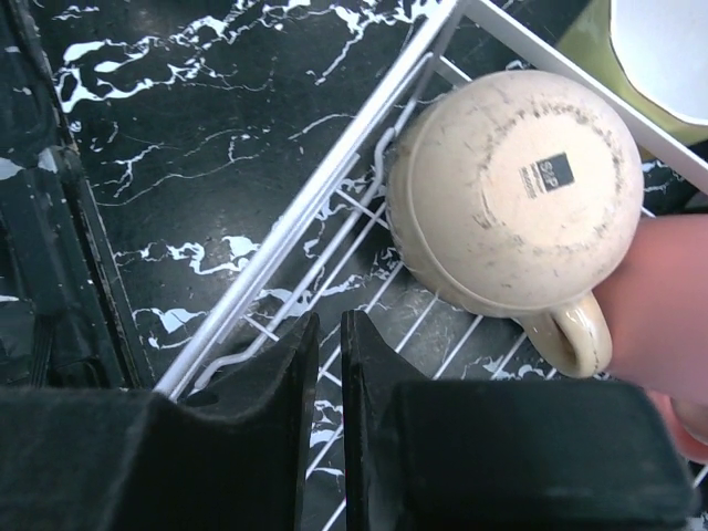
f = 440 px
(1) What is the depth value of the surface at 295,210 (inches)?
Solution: 5.3 inches
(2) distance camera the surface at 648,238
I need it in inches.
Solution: 6.9 inches
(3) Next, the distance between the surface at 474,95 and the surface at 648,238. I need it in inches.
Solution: 3.7 inches
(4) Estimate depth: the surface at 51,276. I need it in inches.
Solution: 10.7 inches
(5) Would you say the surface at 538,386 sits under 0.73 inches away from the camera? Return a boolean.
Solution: false
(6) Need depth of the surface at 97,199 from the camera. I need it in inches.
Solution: 10.6 inches
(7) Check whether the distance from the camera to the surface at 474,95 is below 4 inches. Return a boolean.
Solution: false
